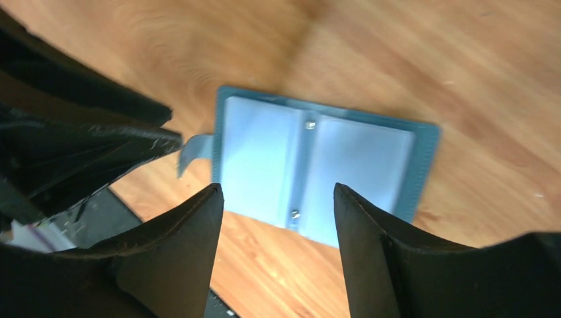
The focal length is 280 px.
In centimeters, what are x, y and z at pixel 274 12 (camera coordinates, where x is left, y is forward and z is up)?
(0.2, 19.2, 9.9)

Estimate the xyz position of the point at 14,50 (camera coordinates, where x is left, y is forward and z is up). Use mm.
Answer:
(109, 116, 44)

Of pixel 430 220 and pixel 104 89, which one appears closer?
pixel 104 89

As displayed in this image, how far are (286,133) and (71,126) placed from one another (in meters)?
0.126

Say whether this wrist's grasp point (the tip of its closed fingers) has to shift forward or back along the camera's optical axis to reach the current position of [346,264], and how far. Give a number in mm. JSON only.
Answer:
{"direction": "back", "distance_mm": 33}

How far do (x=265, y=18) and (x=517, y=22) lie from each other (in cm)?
14.4

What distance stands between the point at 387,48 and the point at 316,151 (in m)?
0.078

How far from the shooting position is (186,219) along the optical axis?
0.316 feet

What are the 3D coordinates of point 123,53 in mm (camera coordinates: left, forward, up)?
(139, 253, 94)

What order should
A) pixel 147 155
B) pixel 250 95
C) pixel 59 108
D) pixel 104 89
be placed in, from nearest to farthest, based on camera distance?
pixel 59 108
pixel 104 89
pixel 147 155
pixel 250 95

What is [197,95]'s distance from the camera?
235 mm

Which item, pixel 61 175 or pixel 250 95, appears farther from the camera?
pixel 250 95

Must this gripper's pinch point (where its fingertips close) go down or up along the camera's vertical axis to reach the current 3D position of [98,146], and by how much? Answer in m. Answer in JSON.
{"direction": "up", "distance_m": 0.024}

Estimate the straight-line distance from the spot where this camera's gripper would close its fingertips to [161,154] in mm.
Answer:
74

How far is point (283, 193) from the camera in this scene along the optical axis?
215 mm

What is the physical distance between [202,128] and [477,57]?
0.647 ft

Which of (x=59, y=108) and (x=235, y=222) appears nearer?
(x=59, y=108)

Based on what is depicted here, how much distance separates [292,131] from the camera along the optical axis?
20.1 cm

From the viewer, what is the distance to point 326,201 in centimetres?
20.3

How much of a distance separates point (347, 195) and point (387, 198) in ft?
0.264

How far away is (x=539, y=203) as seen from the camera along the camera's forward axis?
16.3 centimetres

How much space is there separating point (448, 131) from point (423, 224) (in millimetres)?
65

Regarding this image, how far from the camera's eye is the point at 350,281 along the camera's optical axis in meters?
0.111

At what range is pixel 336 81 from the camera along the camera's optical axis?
18.9 centimetres

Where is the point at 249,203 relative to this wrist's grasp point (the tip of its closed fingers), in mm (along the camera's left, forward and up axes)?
(17, 81, -19)

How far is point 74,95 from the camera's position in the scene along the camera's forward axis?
0.141 meters

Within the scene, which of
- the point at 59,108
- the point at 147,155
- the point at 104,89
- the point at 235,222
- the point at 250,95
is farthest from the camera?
the point at 235,222
